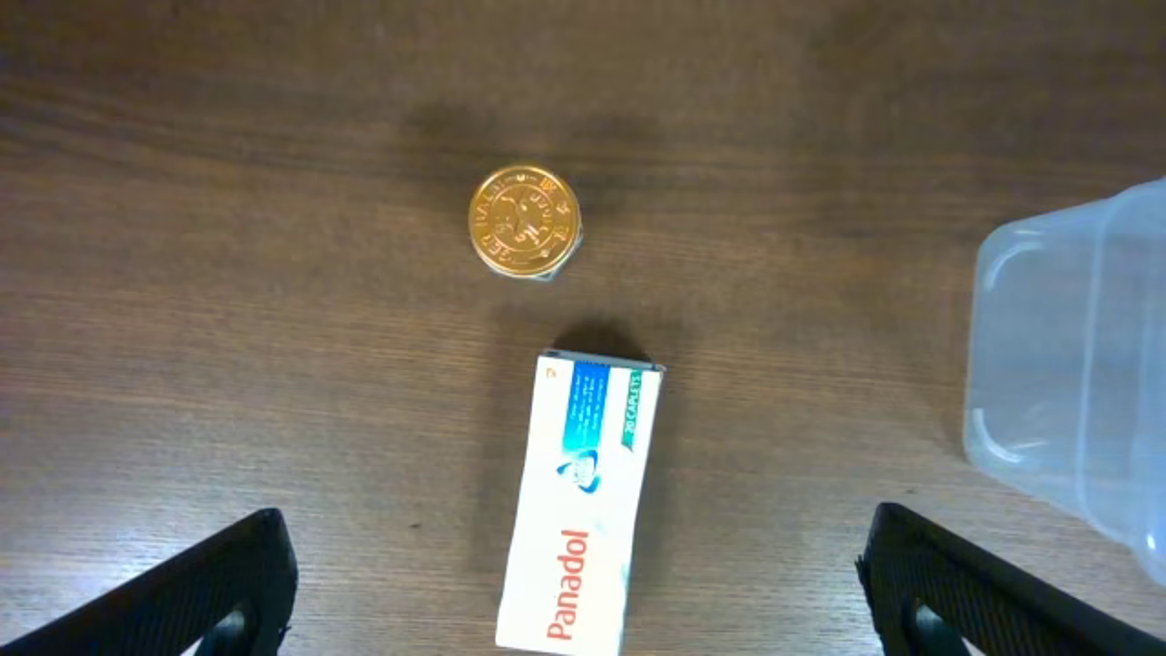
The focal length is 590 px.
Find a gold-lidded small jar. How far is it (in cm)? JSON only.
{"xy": [523, 206], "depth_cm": 20.8}
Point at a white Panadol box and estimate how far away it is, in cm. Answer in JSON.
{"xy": [593, 409], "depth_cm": 22.7}
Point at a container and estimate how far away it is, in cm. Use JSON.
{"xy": [1066, 363], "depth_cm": 19.5}
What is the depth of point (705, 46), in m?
0.260
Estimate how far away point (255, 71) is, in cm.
25.4
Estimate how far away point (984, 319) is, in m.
0.253
